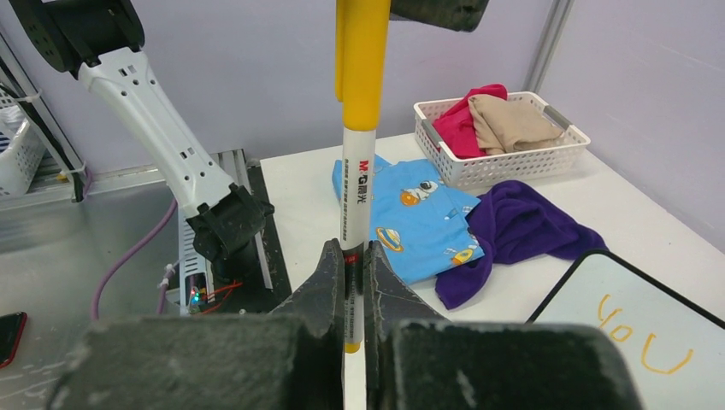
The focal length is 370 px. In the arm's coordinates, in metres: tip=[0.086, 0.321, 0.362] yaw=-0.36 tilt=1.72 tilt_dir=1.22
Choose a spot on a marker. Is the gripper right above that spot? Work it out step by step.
Marker: pixel (357, 196)
Spot straight below the gripper: below the picture
Gap right in the picture ≈ 0.001 m
Gap up in the picture ≈ -0.010 m, after correcting for the viewing angle (in raw pixels, the point is above the landing spot)
Picture right, in the arm's axes = (cos(yaw), sin(yaw)) = (cos(-0.36), sin(-0.36)) = (0.936, -0.352)
Picture up, in the arm's axes = (-sin(yaw), cos(yaw)) = (0.352, 0.936)
Move = gap right · picture right + gap up · picture up = 0.001 · (0.936, -0.352) + (-0.010) · (0.352, 0.936) = (-0.003, -0.010) m
Target = tip + move = (0.086, 0.321) + (-0.003, -0.010) = (0.083, 0.311) m
Distance to move = √((-0.003)² + (-0.010)²) = 0.010 m
Lined up (within 0.02 m)? 0.010 < 0.02, so yes
